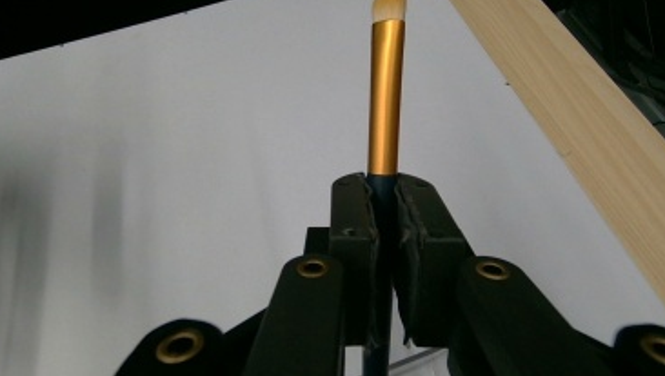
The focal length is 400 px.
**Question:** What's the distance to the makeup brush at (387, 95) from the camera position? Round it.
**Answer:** 4 inches

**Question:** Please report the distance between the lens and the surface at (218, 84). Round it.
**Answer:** 14 inches

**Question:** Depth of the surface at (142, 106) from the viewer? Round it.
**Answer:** 14 inches

